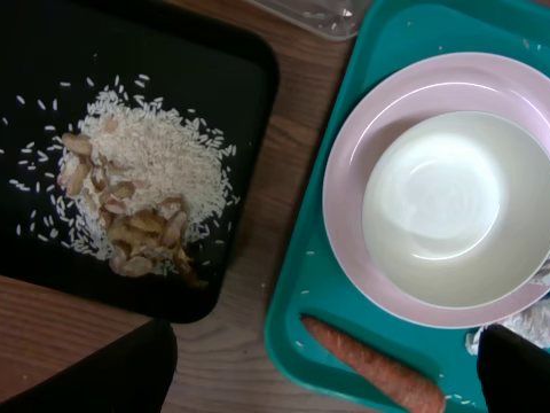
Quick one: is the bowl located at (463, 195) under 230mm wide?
Yes.
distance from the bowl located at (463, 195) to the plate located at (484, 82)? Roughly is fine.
My estimate is 77mm.
